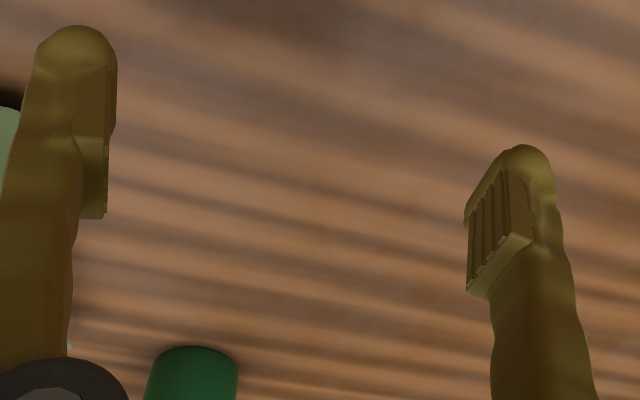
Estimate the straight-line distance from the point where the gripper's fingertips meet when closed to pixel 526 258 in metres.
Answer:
0.063

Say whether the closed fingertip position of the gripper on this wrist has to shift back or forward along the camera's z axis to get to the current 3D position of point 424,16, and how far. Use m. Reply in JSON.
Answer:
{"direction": "forward", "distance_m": 0.095}

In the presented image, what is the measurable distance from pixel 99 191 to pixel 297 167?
188 millimetres

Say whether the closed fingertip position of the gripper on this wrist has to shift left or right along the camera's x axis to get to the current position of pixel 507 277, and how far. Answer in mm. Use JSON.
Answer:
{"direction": "right", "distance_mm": 45}

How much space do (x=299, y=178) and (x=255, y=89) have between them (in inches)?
2.41

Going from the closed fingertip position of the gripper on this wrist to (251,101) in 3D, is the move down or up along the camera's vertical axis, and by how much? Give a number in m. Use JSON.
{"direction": "up", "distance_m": 0.033}

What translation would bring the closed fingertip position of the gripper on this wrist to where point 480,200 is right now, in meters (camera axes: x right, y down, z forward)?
(0.048, 0.019, 0.003)

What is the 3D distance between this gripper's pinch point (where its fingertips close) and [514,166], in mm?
55

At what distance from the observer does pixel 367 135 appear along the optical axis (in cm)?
27.0

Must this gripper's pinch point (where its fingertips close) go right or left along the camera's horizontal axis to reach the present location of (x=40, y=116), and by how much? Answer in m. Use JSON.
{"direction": "left", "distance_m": 0.051}

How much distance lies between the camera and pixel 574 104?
26.0cm

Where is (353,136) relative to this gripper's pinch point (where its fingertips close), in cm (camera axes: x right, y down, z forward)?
(2.1, -1.7, 13.6)

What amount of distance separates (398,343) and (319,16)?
0.270m

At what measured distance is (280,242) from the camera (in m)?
0.321

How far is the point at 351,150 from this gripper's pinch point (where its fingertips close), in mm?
143

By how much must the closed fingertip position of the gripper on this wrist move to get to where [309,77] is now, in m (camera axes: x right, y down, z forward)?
(-0.003, -0.044, 0.113)

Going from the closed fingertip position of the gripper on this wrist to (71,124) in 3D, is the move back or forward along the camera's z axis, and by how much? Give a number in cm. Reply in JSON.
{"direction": "back", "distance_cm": 4.2}

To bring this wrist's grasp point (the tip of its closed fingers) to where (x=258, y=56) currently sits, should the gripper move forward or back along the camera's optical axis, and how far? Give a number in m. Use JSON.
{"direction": "forward", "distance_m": 0.106}

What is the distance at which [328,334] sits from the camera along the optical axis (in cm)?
38.6

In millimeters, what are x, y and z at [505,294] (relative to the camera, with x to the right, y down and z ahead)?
(41, 21, 107)
